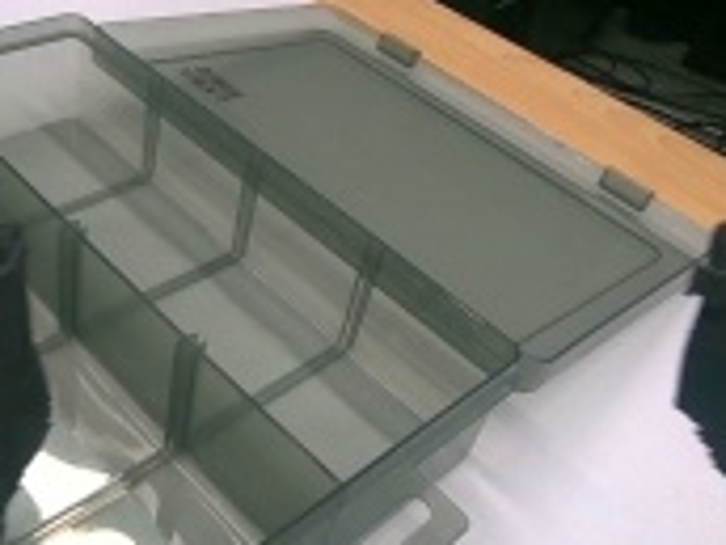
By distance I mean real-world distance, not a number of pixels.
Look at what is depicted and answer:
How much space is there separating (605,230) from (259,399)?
158 millimetres

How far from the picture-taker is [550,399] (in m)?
0.281

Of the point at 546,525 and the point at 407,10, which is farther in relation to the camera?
the point at 407,10

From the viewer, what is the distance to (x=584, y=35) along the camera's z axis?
193.2 cm

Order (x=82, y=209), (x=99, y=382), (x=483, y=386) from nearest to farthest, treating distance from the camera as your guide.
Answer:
(x=483, y=386), (x=99, y=382), (x=82, y=209)

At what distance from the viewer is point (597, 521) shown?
0.823 feet

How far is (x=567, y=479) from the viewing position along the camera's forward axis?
0.850ft

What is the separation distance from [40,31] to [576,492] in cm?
22.2

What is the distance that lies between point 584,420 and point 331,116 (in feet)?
0.524

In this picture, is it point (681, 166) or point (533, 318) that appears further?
point (681, 166)

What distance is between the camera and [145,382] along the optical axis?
0.232 meters

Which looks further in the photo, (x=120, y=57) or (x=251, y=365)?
(x=120, y=57)

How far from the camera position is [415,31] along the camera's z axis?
0.489m

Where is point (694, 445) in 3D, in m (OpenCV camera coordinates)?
(0.096, 0.050, 0.280)

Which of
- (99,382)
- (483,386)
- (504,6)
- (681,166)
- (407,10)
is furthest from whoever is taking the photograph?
(504,6)

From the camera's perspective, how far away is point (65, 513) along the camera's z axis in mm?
214

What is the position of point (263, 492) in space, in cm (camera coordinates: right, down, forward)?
(-2.3, 5.0, 21.0)

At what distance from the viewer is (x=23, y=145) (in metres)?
0.311

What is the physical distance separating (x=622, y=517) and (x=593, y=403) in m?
0.039

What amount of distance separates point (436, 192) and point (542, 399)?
0.315ft

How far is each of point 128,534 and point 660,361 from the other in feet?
0.580

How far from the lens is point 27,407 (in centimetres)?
8.7

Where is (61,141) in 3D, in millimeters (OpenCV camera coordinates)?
(-108, -47, 319)
